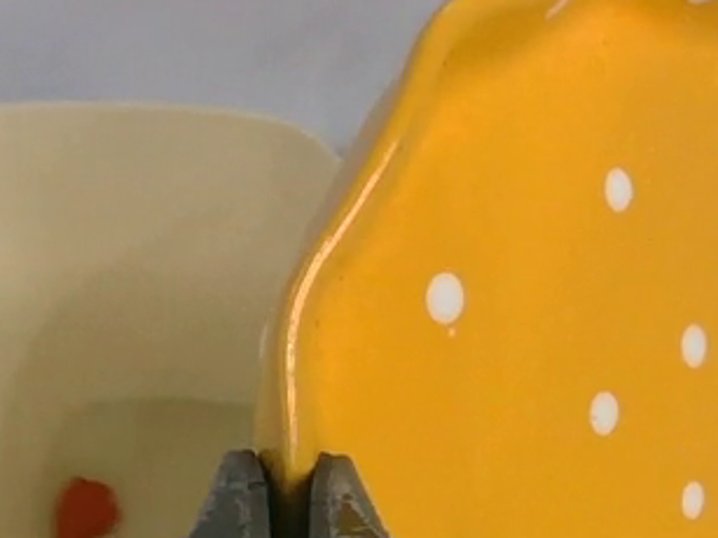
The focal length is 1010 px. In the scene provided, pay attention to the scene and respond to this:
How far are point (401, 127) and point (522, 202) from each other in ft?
0.122

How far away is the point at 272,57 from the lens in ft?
2.298

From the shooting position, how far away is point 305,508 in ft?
0.398

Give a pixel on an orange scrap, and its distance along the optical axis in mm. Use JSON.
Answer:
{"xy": [87, 511], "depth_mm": 600}

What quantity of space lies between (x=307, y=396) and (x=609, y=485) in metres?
0.088

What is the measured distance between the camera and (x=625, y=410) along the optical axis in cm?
20.1

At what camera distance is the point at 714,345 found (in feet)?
0.697

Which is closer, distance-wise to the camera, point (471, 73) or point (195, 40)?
point (471, 73)

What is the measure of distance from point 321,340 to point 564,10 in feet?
0.247

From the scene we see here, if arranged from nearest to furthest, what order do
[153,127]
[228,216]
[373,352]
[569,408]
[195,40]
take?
[373,352] → [569,408] → [153,127] → [228,216] → [195,40]

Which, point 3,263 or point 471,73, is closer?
point 471,73

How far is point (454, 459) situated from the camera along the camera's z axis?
178mm

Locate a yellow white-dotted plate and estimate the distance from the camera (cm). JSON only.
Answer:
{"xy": [646, 305], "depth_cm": 20.1}

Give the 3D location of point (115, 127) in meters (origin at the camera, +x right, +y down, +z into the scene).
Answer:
(-0.115, -0.066, 0.476)

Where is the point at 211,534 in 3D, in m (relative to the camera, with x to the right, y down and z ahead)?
(-0.016, 0.029, 0.106)

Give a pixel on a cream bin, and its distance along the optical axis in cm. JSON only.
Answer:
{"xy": [10, 253], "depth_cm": 52.3}

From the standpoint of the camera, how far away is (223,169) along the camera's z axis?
489mm

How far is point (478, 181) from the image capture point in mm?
181

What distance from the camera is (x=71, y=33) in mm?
669

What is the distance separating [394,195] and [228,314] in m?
0.422
